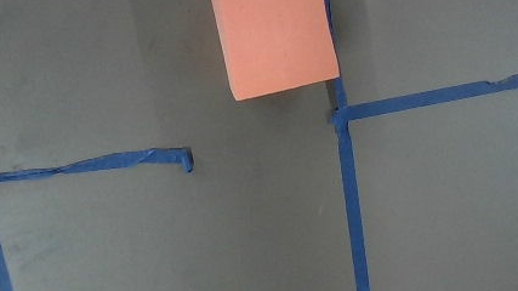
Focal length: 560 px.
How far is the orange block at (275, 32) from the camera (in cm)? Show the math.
Physical size ~ 5.8 cm
Edges: (221, 44), (326, 21)
Apparent size = sqrt((326 - 221)**2 + (44 - 21)**2) = 107 px
Depth = focal length * physical size / apparent size = 560 * 5.8 / 107 = 30.4 cm
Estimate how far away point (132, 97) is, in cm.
35.6
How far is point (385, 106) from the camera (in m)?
0.383
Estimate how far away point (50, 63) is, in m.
0.344
